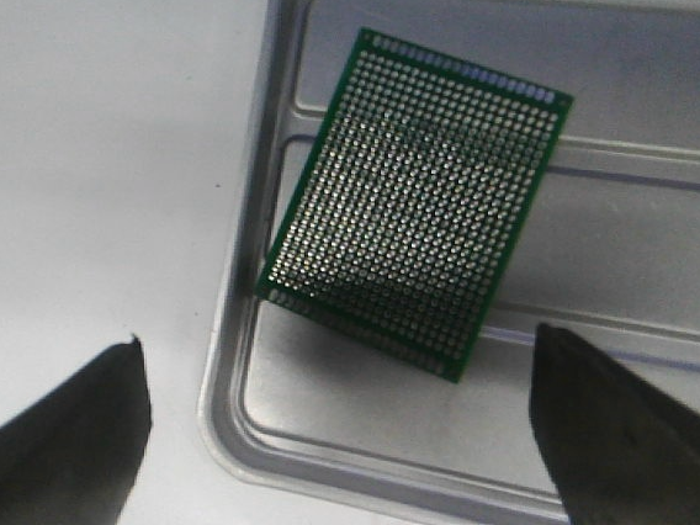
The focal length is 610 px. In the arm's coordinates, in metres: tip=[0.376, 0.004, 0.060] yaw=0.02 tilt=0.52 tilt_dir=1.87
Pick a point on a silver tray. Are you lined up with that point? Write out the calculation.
Silver tray: at (308, 411)
Where the gripper would land: (370, 357)
Gap right in the picture ≈ -0.017 m
Gap up in the picture ≈ -0.014 m
Picture right, in the arm's axes = (cos(yaw), sin(yaw)) = (cos(0.02), sin(0.02)) = (1.000, 0.020)
Picture up, in the arm's axes = (-sin(yaw), cos(yaw)) = (-0.020, 1.000)
Move = gap right * picture right + gap up * picture up = -0.017 * (1.000, 0.020) + (-0.014) * (-0.020, 1.000) = (-0.017, -0.014) m
New position = tip + move = (0.376, 0.004) + (-0.017, -0.014) = (0.359, -0.010) m
Length of the move = sqrt((-0.017)^2 + (-0.014)^2) = 0.022 m
Lined up (within 0.02 m)? 0.022 >= 0.02, so no
